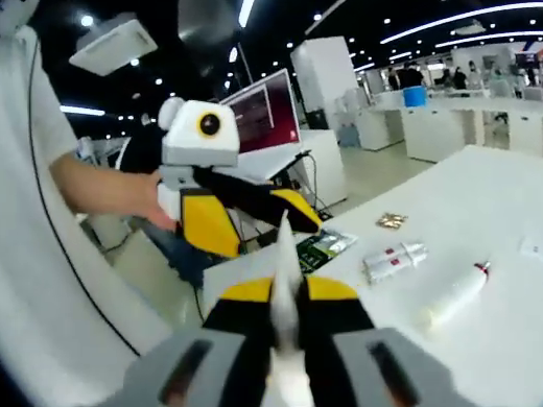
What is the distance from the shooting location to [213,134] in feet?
0.65

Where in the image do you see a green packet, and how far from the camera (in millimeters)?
[322, 245], 494 millimeters

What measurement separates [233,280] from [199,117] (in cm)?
38.8

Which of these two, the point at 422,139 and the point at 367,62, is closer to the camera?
the point at 422,139

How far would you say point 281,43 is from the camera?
4027mm

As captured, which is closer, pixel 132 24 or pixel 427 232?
pixel 427 232

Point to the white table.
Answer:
(524, 353)

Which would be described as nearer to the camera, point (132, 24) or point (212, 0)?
point (212, 0)

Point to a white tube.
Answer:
(284, 248)

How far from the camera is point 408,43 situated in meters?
3.82

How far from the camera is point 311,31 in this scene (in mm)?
3630

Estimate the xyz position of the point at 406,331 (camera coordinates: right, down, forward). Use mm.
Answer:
(183, 188, 226)

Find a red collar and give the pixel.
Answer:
(482,268)

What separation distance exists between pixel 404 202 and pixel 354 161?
119.27 inches

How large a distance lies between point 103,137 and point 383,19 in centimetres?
742.0

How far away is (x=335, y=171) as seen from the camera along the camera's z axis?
6.954 feet

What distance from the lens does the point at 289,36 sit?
12.272ft

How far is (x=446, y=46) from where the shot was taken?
3041mm

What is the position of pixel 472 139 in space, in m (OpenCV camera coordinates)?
(2.656, -0.769, 1.884)

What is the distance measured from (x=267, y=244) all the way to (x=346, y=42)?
5.26m

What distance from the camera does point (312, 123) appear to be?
192.80 inches
